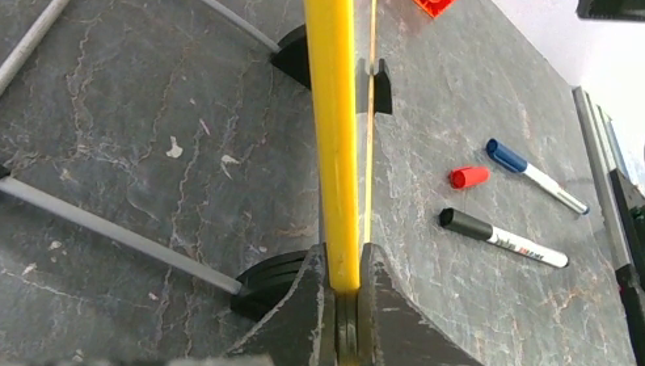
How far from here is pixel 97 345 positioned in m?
0.17

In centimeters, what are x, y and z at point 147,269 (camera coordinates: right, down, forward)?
(-5.7, 2.8, 18.8)

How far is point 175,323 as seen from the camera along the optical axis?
184mm

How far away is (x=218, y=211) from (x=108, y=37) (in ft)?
0.28

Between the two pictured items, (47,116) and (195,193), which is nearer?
(47,116)

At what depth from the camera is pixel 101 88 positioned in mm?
217

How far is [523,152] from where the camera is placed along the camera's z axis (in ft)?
1.61

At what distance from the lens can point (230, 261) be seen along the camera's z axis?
0.21m

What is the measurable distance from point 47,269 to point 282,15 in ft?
0.71

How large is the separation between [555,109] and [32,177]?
1.944 ft

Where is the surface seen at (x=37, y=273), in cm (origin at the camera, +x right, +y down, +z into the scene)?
(-8.0, 2.6, 16.5)

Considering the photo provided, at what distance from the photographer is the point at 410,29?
46.8 cm

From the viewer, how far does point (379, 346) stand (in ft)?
0.28

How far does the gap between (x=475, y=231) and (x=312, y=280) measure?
0.24 m

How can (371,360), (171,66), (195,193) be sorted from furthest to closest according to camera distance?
(171,66) → (195,193) → (371,360)

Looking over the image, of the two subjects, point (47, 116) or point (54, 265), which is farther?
point (47, 116)

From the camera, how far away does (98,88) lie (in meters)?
0.22

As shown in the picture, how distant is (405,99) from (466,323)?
16.5 cm

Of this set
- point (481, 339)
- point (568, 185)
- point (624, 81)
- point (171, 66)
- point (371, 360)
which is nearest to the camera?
point (371, 360)

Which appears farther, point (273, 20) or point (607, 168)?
point (607, 168)

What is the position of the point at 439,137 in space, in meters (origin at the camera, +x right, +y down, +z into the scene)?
(0.082, -0.032, 0.391)

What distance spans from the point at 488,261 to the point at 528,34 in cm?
54.9

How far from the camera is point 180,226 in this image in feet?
0.68
